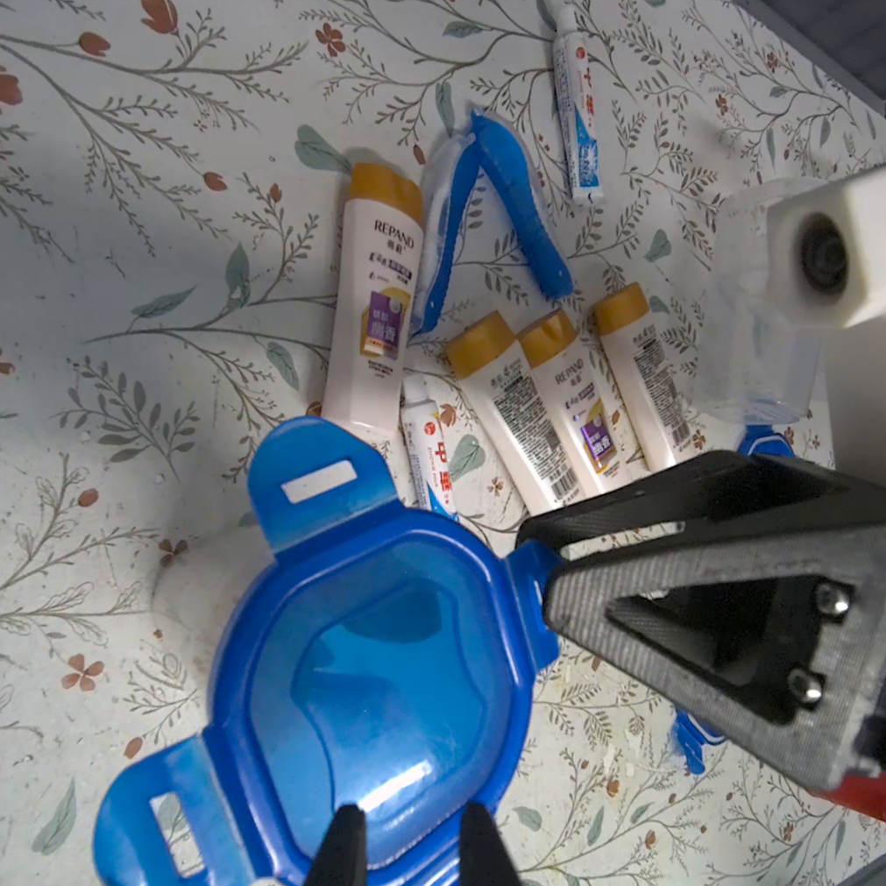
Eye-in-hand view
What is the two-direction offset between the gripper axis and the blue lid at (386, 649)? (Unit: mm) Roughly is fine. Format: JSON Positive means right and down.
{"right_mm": -4, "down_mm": -2}
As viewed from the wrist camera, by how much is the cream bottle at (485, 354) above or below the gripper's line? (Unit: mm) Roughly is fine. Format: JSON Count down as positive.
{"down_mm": -12}
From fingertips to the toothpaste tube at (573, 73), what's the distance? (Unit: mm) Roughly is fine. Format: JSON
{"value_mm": 399}
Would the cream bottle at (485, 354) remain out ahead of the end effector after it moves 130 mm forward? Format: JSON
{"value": true}
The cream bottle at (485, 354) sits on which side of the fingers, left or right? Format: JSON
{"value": "right"}
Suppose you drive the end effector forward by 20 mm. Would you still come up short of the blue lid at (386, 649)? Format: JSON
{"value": true}
